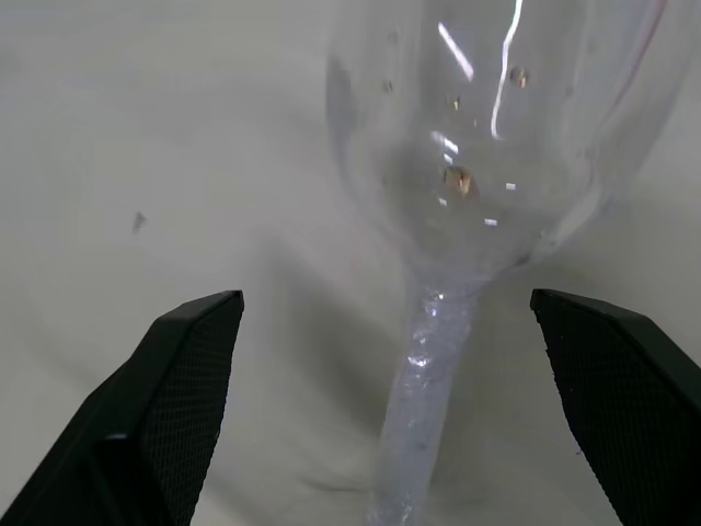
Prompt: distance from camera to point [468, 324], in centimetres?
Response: 12.0 centimetres.

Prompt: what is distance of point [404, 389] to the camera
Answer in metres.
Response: 0.125 metres.

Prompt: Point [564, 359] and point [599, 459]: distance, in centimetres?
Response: 2.0 centimetres.

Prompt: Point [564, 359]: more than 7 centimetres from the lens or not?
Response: Yep.

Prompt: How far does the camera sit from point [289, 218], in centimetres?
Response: 14.3 centimetres.

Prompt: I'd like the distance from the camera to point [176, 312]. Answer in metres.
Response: 0.081 metres.

